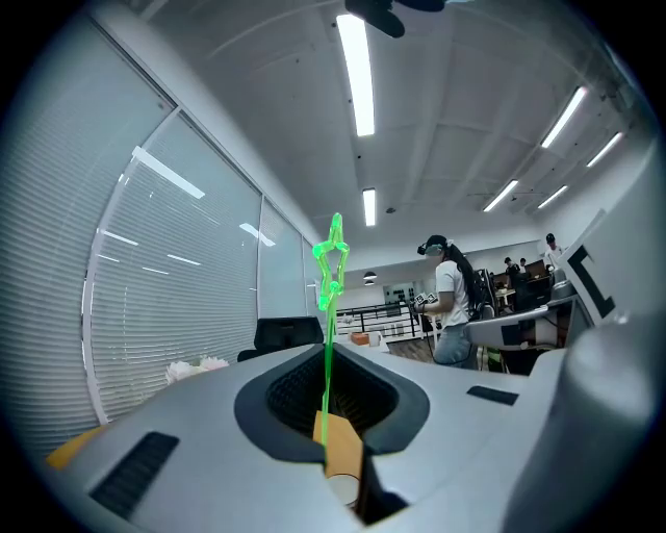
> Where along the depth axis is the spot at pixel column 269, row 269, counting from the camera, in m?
It's about 1.500 m away.
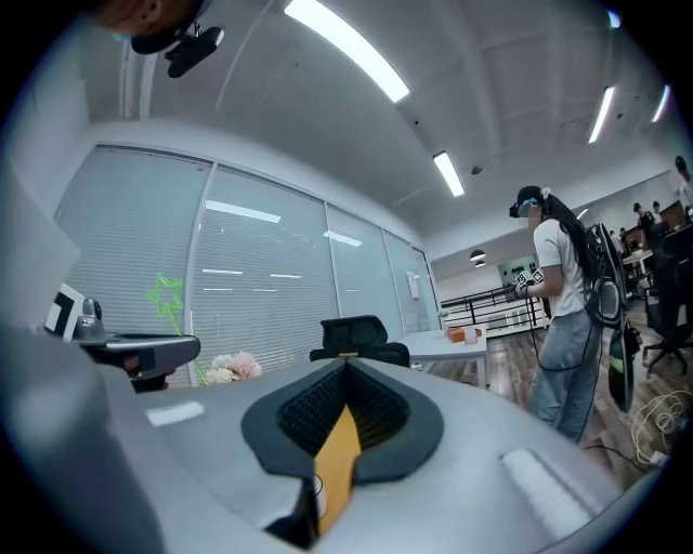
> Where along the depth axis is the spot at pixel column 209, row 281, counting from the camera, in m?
It's about 0.802 m away.
